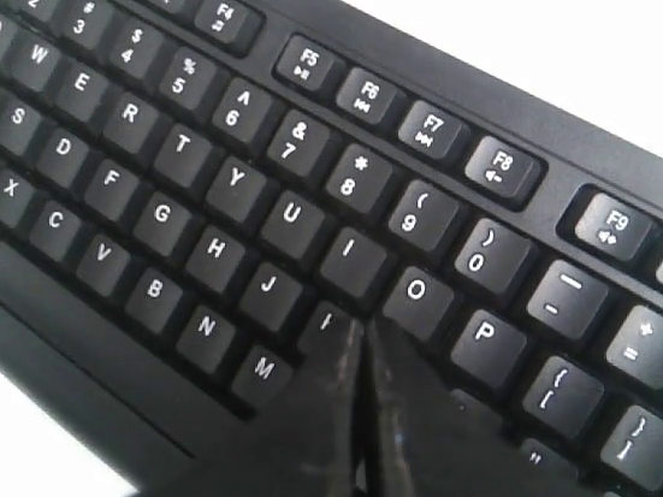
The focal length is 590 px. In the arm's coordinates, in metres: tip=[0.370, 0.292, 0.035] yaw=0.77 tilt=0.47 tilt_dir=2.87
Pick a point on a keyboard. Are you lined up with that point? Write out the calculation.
Keyboard: pixel (226, 166)
Where the gripper would land: (386, 368)
Offset right in the picture ≈ -0.046 m
Offset up in the picture ≈ 0.052 m
Picture right, in the arm's axes = (cos(yaw), sin(yaw)) = (cos(0.77), sin(0.77)) = (0.718, 0.696)
Picture up, in the arm's axes = (-sin(yaw), cos(yaw)) = (-0.696, 0.718)
Move = offset right · picture right + offset up · picture up = -0.046 · (0.718, 0.696) + 0.052 · (-0.696, 0.718) = (-0.069, 0.005) m
Goal = tip + move = (0.370, 0.292) + (-0.069, 0.005) = (0.301, 0.297) m
Length of the move = √((-0.069)² + 0.005²) = 0.069 m
Lined up (within 0.02 m)? 0.069 ≥ 0.02, so no
